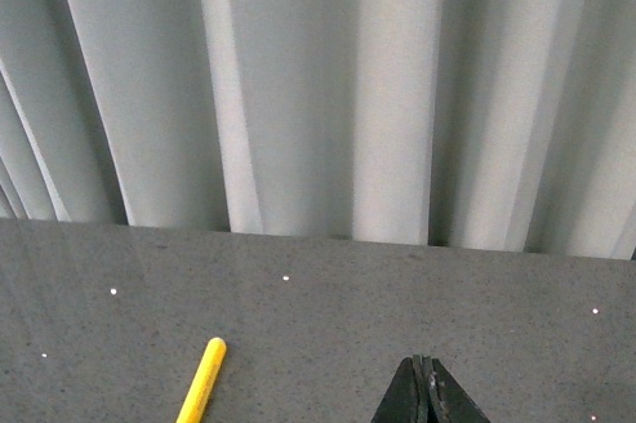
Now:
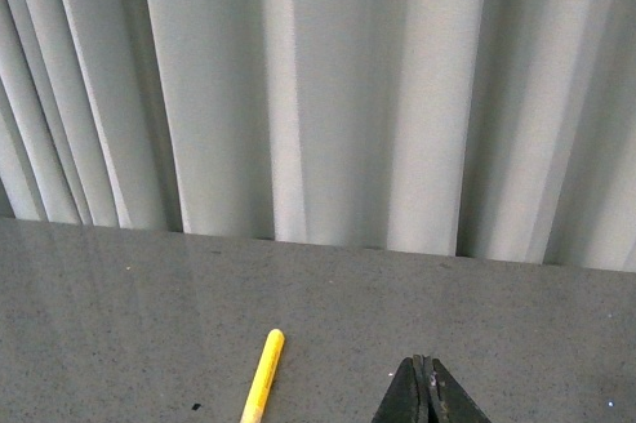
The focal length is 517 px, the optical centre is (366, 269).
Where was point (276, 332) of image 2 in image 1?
[217, 340]
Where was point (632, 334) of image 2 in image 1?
[619, 332]
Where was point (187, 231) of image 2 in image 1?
[132, 223]
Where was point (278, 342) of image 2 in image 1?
[217, 352]
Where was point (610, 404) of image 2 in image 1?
[593, 417]
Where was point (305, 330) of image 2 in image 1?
[251, 337]
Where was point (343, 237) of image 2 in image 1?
[304, 227]
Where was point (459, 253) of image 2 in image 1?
[432, 241]
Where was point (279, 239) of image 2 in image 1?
[233, 230]
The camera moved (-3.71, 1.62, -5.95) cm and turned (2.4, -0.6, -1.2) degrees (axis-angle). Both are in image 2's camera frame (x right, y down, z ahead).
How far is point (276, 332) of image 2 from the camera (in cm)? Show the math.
Same point in image 1: (217, 340)
Lens distortion: small
Corrected for the turn = (217, 340) rotated by (-2.4, 0.6, 1.2) degrees = (220, 359)
Parallax in x = 220 − 276 = -56 px
Pixels from centre = 220 − 366 = -146 px
Depth = (focal length × move right − pixels from centre × move ahead) / parallax = (517 × (-3.71) − (-146) × (-5.95)) / (-56) = (-1918.07 − 868.7) / (-56) = -2786.77 / (-56) = 49.8 cm
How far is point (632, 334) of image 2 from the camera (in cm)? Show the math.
Same point in image 1: (619, 332)
Lens distortion: small
Corrected for the turn = (619, 332) rotated by (-2.4, 0.6, 1.2) degrees = (626, 360)
Parallax in y = 360 − 334 = 26 px
Pixels from centre = 360 − 269 = 91 px
Depth = (focal length × move down − pixels from centre × move ahead) / parallax = (517 × 1.62 − 91 × (-5.95)) / 26 = (837.54 − (-541.45)) / 26 = 1378.99 / 26 = 53.0 cm
